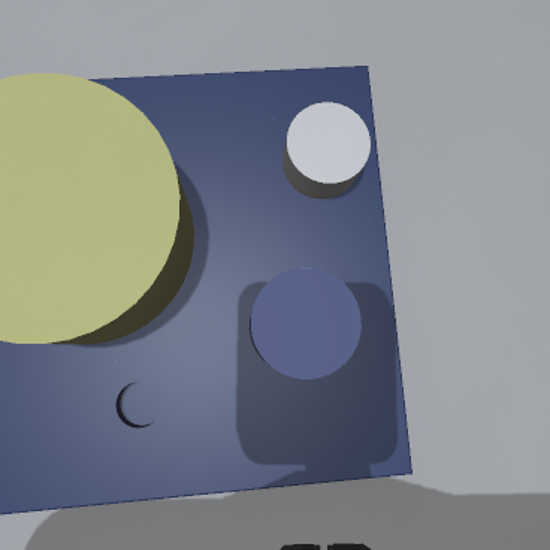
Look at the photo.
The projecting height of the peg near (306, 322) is 2.3 cm.
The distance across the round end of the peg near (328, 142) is 2.0 cm.
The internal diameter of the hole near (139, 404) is 1.1 cm.
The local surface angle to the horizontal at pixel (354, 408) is 0°.
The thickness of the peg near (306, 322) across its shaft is 2.3 cm.
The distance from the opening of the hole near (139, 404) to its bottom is 0.5 cm.
